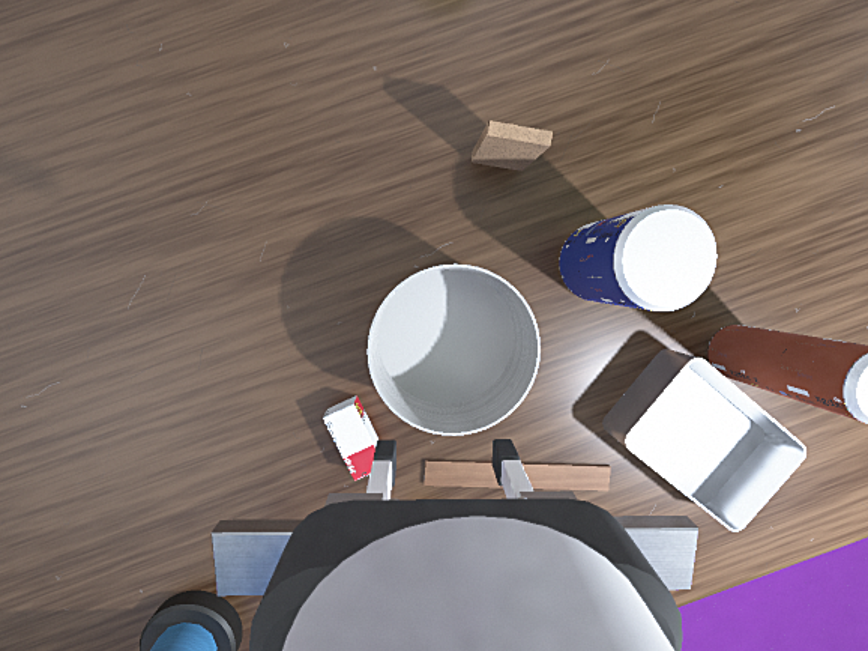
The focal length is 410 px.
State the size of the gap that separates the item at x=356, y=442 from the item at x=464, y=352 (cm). 3.5
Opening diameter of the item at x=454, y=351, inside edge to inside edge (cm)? 13.2
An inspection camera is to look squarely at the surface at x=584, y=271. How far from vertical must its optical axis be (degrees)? 90
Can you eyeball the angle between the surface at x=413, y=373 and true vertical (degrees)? 90
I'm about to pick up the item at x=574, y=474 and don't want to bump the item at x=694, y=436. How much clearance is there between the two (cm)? 2.5
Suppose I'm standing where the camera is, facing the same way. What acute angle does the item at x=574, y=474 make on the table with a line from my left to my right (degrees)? 3
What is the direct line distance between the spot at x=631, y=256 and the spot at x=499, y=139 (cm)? 12.8
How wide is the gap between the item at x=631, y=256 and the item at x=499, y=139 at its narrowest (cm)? 7.4
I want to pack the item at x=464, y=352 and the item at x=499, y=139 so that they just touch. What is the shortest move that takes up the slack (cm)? 9.6
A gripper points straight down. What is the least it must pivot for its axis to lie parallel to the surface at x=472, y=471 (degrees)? 89
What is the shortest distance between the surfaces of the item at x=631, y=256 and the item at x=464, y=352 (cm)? 5.5
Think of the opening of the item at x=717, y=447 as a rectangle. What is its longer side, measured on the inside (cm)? 14.4
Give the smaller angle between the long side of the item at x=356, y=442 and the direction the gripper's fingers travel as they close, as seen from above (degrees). 65
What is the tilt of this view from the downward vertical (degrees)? 8
